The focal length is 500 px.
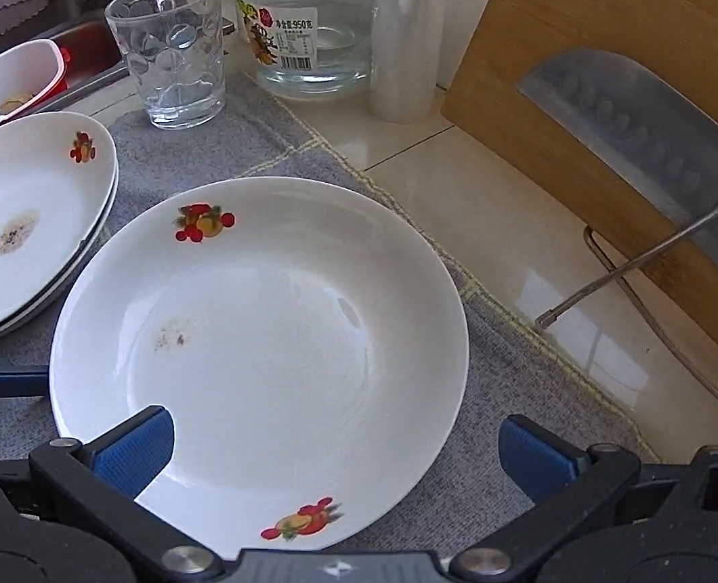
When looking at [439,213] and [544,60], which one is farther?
[439,213]

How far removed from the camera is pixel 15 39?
0.698 metres

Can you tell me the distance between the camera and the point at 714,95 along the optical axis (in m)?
0.157

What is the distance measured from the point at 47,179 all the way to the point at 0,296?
0.090 m

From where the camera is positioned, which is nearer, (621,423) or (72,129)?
(621,423)

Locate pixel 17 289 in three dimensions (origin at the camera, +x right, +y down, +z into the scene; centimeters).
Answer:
(-19.6, -0.2, 24.3)

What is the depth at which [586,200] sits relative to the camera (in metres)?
0.217

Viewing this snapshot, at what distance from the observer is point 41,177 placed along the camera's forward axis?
28.7 centimetres

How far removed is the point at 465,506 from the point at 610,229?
0.139 metres

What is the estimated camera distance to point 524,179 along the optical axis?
31.9 cm

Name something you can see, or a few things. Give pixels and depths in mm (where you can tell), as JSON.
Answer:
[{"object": "cutting board", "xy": [694, 36], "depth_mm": 156}, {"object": "glass mug", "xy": [169, 50]}, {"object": "cleaver", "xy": [660, 158], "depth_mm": 180}, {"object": "glass jar", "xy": [311, 9]}]

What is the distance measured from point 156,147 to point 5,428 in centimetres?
21.3

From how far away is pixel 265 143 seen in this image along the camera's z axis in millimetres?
330

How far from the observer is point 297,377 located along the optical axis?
229 mm

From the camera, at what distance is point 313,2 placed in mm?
299

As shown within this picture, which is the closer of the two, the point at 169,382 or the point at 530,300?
the point at 169,382

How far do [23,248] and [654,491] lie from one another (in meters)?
0.322

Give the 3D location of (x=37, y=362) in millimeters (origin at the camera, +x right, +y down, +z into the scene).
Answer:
(-169, 37, 226)
